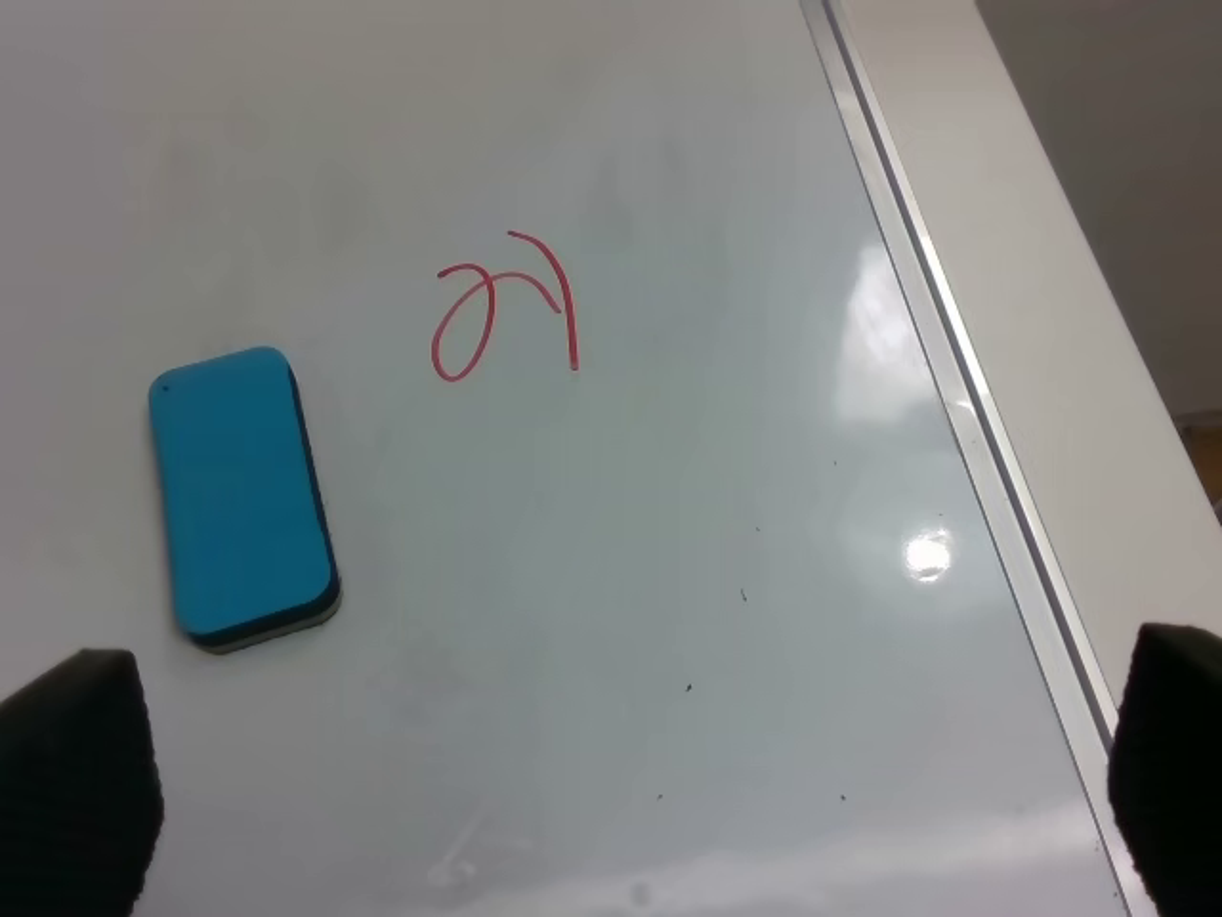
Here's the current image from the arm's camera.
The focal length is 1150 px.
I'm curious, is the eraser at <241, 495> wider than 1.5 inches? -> Yes
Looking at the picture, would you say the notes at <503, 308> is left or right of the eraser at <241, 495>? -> Right
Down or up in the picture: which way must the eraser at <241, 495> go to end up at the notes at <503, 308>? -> Up
